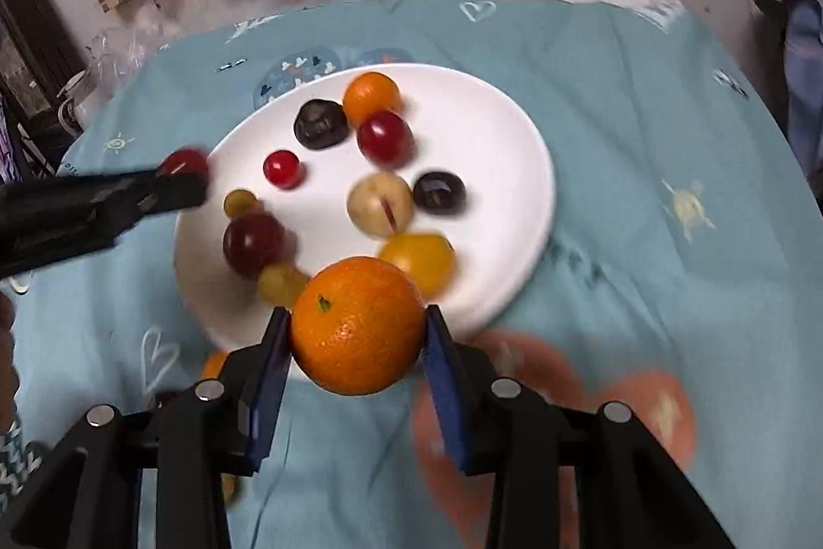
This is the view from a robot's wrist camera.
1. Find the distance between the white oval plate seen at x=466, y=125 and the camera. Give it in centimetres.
About 26.5 cm
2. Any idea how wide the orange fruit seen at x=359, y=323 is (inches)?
About 1.6 in
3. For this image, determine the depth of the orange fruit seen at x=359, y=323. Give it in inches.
About 4.0 in
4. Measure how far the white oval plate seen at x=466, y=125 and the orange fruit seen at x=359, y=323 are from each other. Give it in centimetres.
About 20.5 cm
